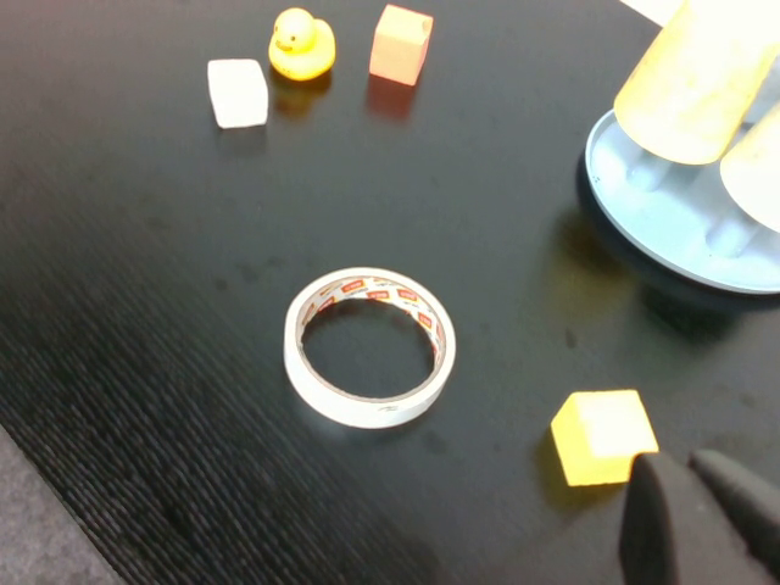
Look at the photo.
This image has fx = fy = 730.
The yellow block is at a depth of 343 millimetres.
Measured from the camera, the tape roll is 387 millimetres away.
